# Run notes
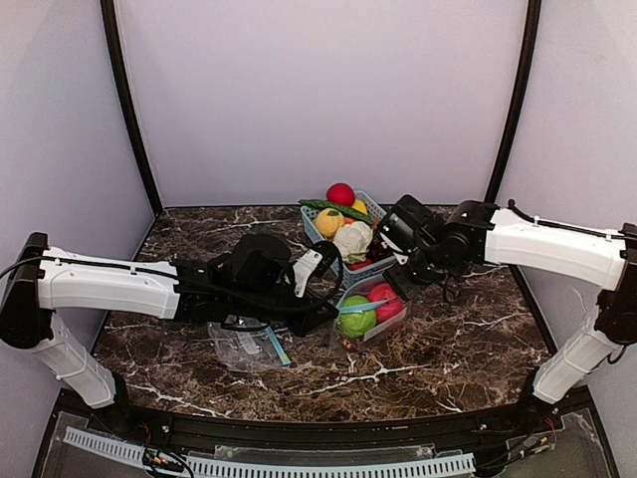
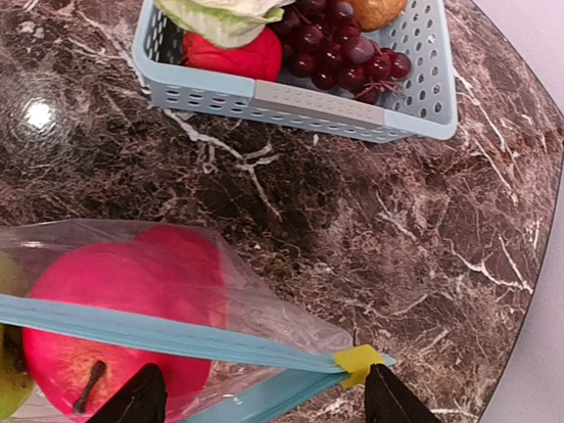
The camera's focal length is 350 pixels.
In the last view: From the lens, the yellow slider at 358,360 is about 98mm away.
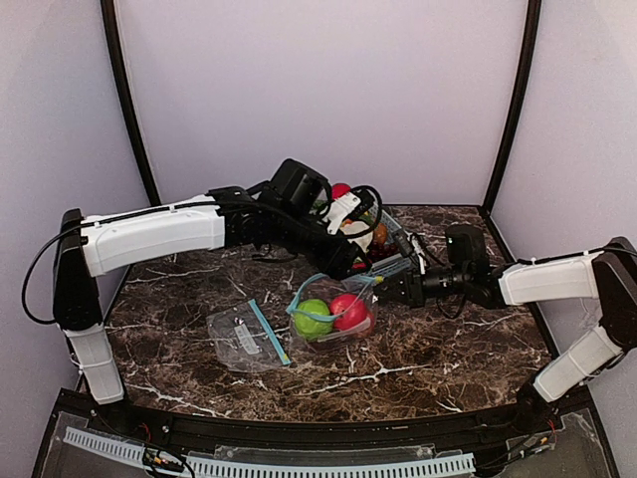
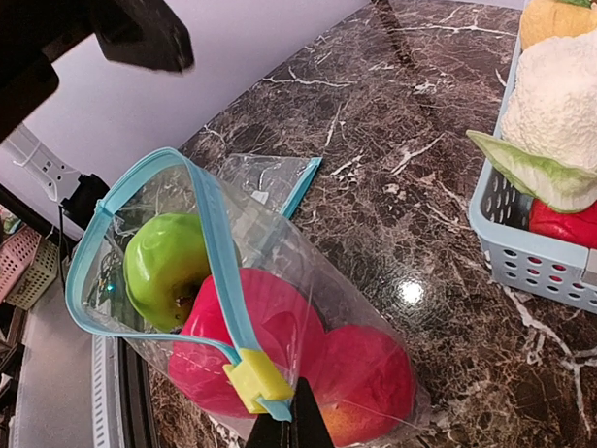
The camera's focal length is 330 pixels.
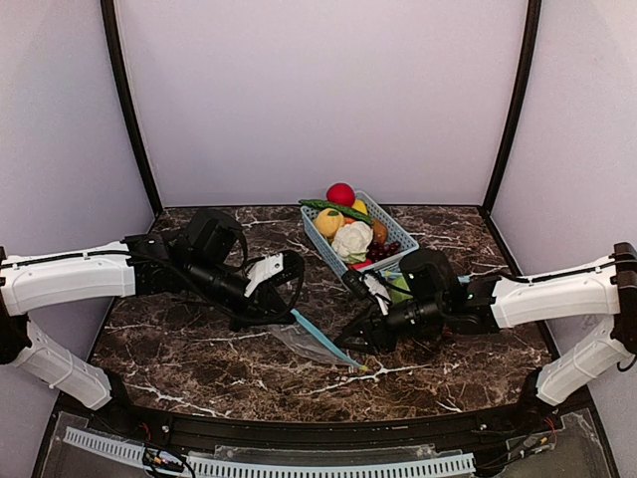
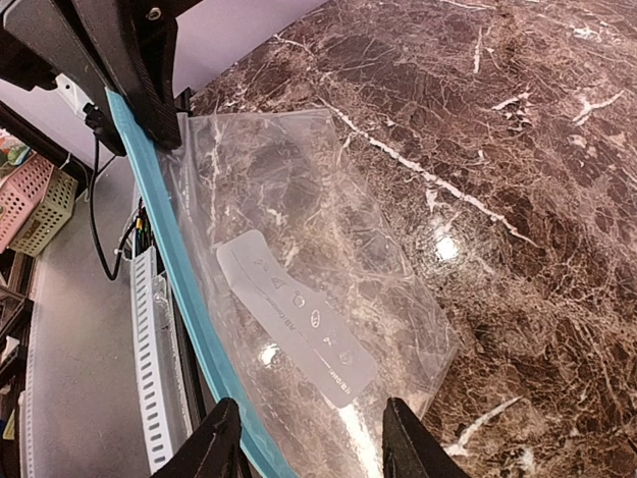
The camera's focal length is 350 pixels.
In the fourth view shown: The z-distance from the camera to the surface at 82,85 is 546mm.
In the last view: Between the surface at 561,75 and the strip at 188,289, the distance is 339mm.
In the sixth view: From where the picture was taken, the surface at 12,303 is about 2366mm away.
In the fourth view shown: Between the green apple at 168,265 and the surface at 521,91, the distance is 204mm.
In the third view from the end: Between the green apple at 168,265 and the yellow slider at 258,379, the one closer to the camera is the yellow slider.
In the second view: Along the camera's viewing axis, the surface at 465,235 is 327mm out.
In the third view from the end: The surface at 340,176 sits 350mm from the camera.
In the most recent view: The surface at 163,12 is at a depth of 113mm.
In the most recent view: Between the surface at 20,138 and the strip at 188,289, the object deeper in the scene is the surface at 20,138.
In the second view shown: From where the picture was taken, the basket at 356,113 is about 189mm away.
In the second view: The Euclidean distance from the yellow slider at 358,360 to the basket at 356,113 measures 136mm.
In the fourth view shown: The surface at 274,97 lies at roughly 564mm from the camera.
